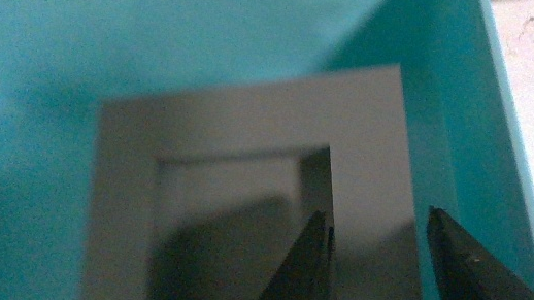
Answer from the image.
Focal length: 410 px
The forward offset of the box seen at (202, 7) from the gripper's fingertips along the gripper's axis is 13.2 cm.
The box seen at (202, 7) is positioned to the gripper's left.
